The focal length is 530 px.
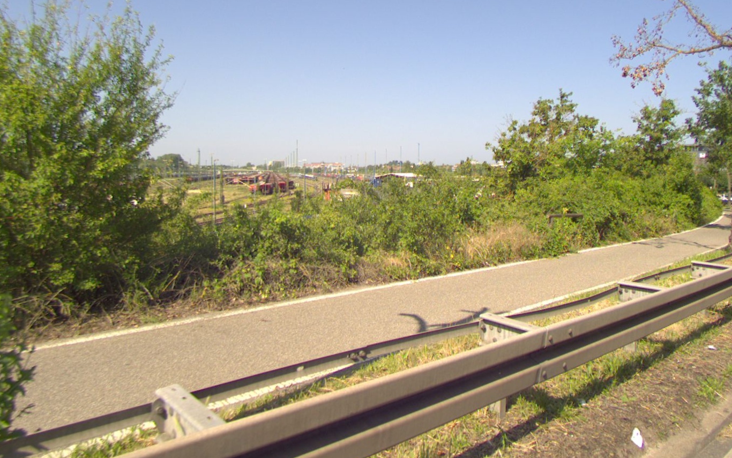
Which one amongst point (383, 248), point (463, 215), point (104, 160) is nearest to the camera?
point (104, 160)

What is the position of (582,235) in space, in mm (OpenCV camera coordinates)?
(4777, 134, 11874)

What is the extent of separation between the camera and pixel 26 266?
4.55m

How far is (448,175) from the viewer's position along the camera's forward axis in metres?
11.5

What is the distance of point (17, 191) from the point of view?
4.47 metres

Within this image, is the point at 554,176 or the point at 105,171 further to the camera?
the point at 554,176

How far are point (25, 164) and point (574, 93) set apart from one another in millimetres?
28796

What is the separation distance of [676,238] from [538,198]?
13.5ft

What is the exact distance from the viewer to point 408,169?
389 inches

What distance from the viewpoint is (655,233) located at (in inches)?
631

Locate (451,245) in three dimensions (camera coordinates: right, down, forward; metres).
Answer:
(1.46, 0.26, 9.18)

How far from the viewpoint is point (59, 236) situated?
4.62m

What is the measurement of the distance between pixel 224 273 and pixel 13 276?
209cm

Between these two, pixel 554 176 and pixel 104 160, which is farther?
pixel 554 176

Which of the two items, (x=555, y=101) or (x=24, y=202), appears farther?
(x=555, y=101)

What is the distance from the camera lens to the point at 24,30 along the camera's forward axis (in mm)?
4407

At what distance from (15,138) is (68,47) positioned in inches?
39.4

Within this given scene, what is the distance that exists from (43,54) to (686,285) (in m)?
8.46

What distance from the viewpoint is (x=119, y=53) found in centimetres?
530

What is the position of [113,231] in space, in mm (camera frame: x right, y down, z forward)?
(-2557, 22, 5359)

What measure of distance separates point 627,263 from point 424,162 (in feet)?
14.3

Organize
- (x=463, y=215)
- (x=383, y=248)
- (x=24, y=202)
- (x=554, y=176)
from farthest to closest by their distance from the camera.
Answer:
(x=554, y=176) > (x=463, y=215) > (x=383, y=248) > (x=24, y=202)

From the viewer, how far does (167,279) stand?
256 inches
